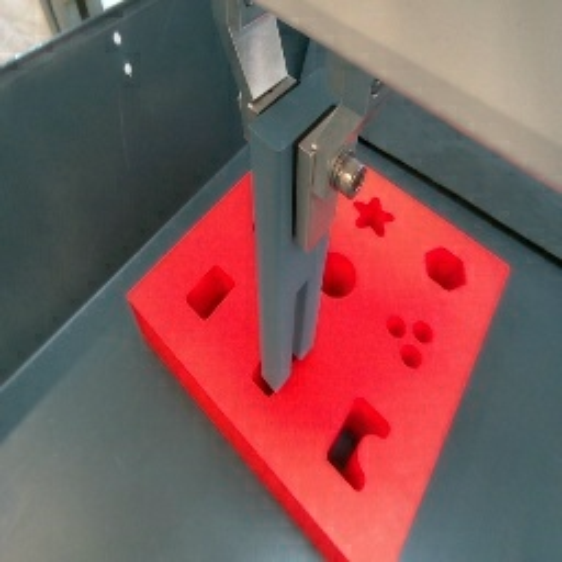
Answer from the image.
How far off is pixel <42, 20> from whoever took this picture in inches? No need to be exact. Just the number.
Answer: 12
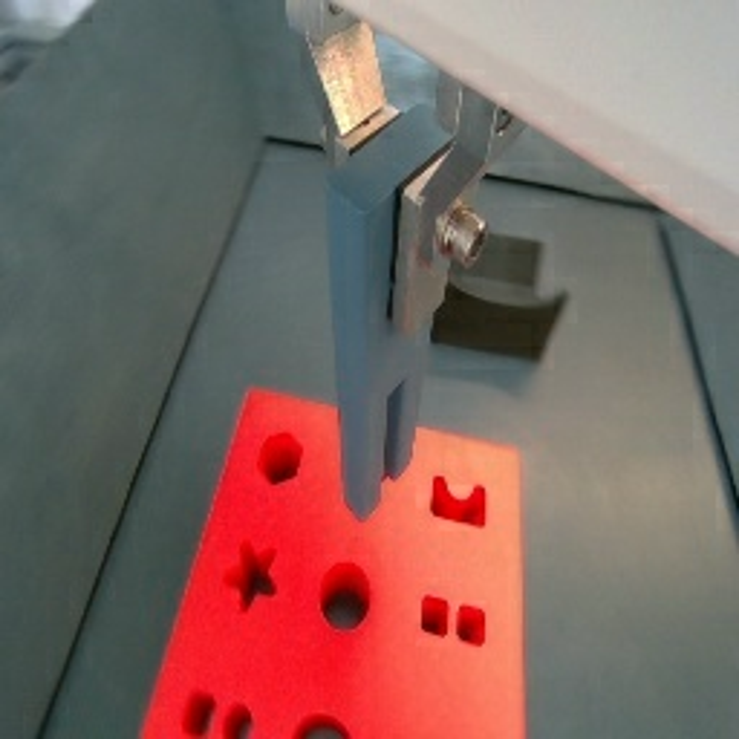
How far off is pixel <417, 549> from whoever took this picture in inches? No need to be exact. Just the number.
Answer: 13
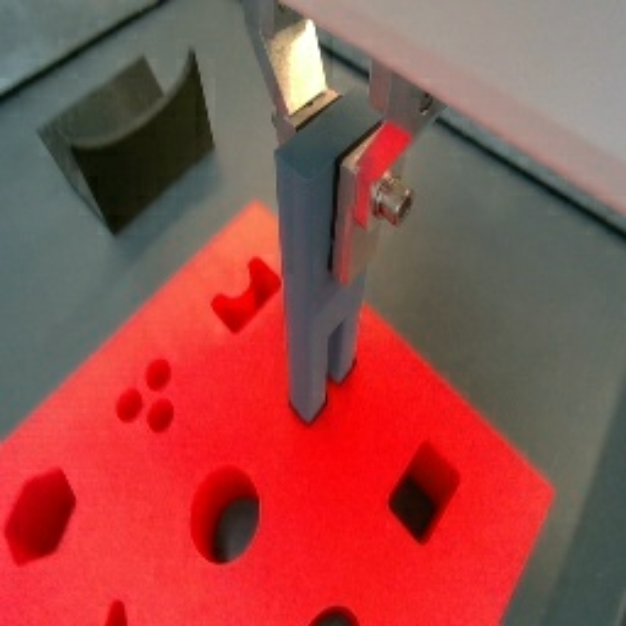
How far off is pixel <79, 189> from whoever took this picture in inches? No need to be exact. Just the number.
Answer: 14
